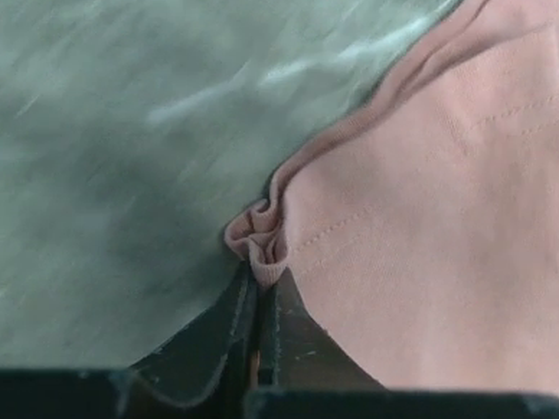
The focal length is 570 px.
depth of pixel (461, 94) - 165 mm
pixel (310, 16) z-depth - 141 mm
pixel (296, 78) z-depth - 144 mm
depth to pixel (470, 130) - 169 mm
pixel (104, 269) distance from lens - 136 mm
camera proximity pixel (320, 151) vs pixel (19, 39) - pixel (19, 39)
